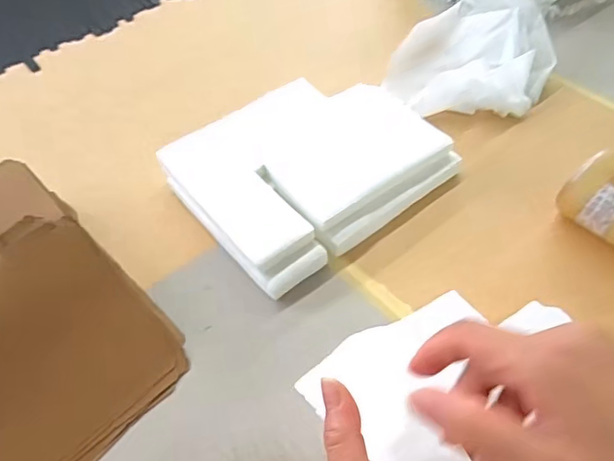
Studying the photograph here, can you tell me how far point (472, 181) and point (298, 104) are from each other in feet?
0.644

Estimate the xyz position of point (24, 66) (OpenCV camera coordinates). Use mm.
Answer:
(-359, -208, 648)

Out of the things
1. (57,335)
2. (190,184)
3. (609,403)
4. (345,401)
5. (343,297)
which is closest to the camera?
(609,403)

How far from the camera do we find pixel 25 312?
1.242ft

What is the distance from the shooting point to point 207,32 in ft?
2.331

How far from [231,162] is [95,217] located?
0.454ft

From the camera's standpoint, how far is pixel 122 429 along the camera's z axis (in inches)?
14.82

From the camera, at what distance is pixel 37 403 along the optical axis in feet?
1.203

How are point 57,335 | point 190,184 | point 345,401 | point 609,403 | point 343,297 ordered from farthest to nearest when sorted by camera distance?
point 190,184, point 343,297, point 57,335, point 345,401, point 609,403

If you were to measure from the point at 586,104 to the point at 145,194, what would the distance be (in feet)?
1.588

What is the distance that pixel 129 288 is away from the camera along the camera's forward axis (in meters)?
0.412

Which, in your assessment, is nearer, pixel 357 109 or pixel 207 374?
pixel 207 374

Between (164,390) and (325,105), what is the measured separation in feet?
1.060

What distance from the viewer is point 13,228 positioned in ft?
1.317

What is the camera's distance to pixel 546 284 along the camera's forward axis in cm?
43.4

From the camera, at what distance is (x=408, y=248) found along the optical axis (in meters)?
0.468

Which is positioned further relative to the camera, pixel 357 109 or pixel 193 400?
pixel 357 109

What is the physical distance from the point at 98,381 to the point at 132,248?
12.7 centimetres

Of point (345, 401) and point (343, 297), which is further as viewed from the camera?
point (343, 297)

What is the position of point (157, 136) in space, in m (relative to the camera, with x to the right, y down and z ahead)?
(-0.171, -0.107, 0.584)

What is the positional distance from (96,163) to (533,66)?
0.491m

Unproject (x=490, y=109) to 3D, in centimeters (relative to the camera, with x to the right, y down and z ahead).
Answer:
(20.0, -13.2, 55.6)

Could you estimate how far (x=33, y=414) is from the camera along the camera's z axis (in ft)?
1.195
